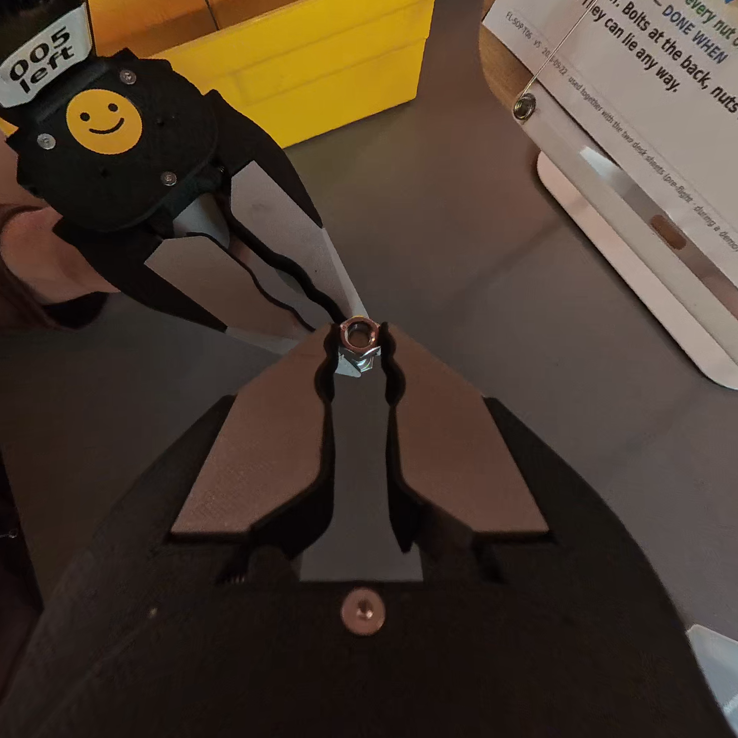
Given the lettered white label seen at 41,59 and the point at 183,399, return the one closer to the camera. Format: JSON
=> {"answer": "lettered white label seen at 41,59"}
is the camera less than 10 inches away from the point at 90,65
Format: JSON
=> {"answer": true}
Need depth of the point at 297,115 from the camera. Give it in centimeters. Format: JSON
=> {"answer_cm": 27.3}
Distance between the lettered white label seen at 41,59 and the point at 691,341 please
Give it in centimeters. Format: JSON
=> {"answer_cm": 36.1}
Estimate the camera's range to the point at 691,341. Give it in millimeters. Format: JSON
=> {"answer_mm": 251}
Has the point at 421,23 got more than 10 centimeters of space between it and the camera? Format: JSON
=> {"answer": true}
